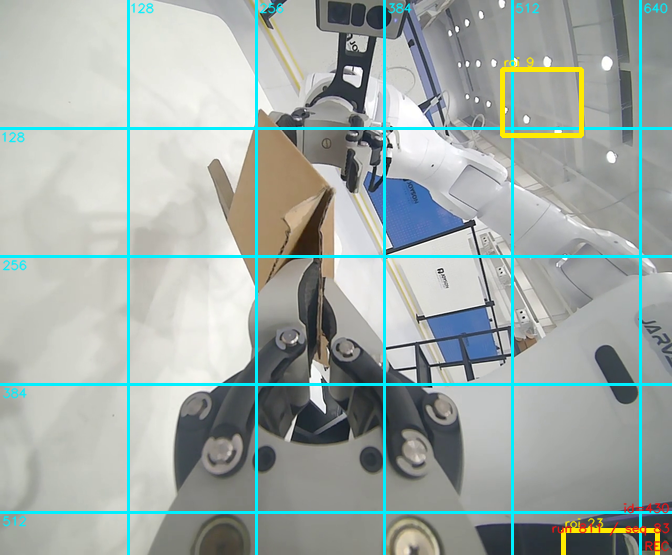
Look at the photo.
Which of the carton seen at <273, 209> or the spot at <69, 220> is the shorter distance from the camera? carton seen at <273, 209>
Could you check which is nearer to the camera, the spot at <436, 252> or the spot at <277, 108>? spot at <277, 108>
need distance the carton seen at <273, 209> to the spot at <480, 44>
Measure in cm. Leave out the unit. 736.6
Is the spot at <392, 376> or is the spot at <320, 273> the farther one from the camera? spot at <320, 273>
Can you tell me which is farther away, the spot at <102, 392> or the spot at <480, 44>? spot at <480, 44>
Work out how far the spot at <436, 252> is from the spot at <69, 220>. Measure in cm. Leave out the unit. 355.8
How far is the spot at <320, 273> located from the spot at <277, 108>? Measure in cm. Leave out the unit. 237.8
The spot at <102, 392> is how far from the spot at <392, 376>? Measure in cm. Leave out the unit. 23.6
